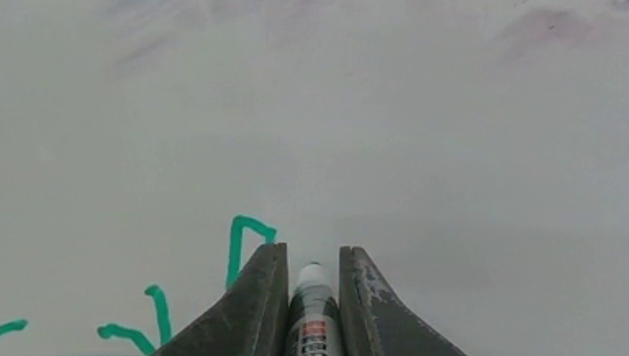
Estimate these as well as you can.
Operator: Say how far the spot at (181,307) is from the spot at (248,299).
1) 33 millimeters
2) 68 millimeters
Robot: 2
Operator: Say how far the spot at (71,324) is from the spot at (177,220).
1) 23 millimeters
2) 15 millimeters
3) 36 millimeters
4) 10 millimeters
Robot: 3
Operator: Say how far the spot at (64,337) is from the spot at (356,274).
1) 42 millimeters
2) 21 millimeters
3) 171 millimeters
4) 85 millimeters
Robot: 4
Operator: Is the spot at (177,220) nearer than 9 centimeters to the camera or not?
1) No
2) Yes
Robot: 1
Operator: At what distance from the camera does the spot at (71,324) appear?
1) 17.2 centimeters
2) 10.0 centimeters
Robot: 1
